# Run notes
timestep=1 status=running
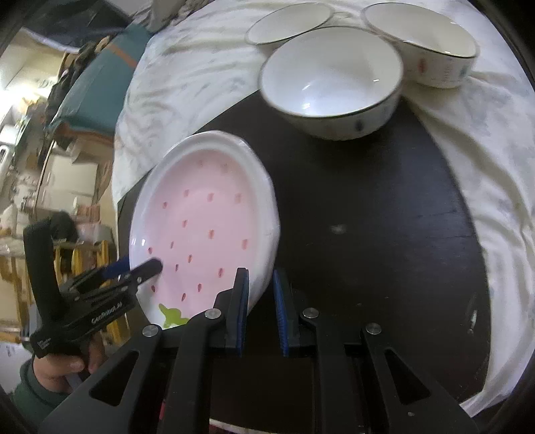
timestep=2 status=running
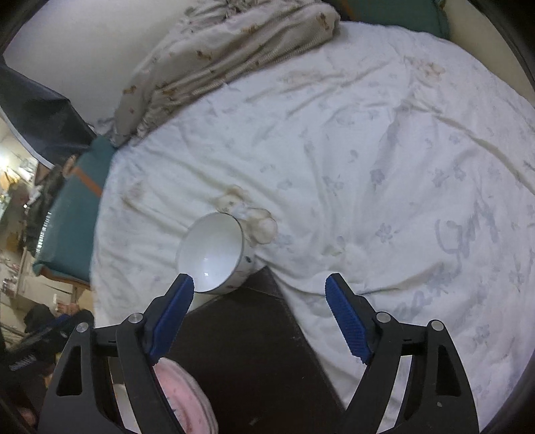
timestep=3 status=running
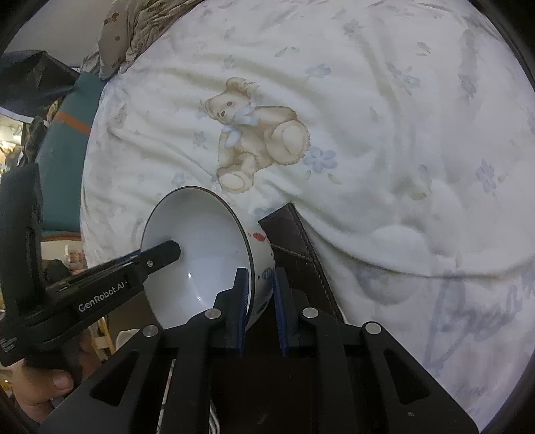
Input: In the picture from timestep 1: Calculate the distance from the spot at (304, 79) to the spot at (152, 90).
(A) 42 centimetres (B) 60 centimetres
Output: (A)
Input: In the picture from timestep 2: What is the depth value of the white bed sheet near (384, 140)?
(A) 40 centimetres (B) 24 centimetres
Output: (B)
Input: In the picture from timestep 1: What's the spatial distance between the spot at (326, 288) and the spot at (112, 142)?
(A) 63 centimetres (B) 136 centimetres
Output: (A)
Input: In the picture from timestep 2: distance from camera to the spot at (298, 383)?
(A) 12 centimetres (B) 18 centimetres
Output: (B)
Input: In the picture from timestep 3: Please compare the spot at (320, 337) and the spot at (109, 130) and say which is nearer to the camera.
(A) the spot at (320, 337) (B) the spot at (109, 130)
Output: (A)
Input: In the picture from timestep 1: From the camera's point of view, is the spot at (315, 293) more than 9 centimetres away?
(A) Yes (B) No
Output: (A)
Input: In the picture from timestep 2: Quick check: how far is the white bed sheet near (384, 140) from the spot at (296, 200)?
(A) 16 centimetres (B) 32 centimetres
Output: (A)
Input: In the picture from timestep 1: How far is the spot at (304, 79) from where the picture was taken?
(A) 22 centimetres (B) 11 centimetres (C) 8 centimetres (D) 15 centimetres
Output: (D)
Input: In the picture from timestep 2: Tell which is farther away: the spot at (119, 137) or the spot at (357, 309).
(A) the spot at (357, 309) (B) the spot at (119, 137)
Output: (B)
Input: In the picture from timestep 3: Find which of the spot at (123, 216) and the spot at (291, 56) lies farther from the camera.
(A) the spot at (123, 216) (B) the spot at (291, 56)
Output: (A)
